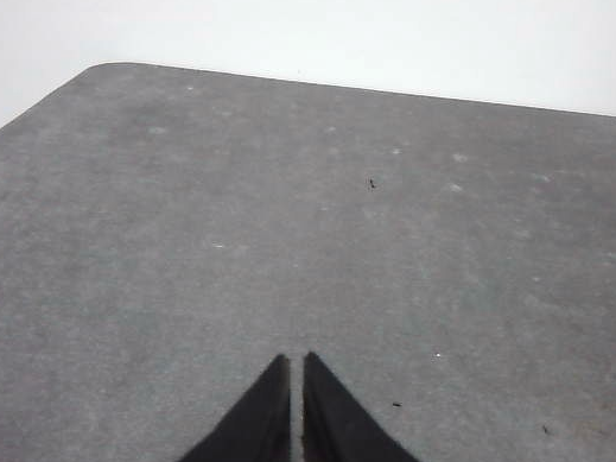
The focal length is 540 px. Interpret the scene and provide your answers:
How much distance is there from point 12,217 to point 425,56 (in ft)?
1.709

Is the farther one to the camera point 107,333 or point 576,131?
point 576,131

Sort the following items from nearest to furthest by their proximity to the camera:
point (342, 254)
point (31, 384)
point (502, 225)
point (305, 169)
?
point (31, 384) < point (342, 254) < point (502, 225) < point (305, 169)

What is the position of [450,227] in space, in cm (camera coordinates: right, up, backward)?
(11.3, 0.3, -43.2)

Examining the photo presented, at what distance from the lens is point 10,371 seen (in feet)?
0.866

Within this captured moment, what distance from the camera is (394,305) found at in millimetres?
339

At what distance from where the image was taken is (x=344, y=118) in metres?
0.619

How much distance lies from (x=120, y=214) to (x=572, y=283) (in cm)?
32.8

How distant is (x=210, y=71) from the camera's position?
2.335 ft

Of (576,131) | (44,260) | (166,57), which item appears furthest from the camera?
(166,57)

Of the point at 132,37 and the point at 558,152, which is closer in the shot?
the point at 558,152

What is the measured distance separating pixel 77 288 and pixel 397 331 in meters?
0.192

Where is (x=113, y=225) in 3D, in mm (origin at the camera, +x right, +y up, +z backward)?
(-139, 4, -384)

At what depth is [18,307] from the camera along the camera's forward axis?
303 mm

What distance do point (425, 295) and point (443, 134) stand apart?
0.992 feet

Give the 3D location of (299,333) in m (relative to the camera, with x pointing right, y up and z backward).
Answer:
(-0.005, -0.059, -0.308)

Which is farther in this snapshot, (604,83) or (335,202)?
(604,83)

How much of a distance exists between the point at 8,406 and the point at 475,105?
24.75 inches

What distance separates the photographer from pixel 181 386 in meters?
0.267

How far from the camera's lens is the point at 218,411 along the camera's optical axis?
25.6 cm

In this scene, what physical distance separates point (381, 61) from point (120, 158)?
0.375 m

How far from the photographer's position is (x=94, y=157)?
1.547 ft

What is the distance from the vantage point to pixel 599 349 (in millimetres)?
325
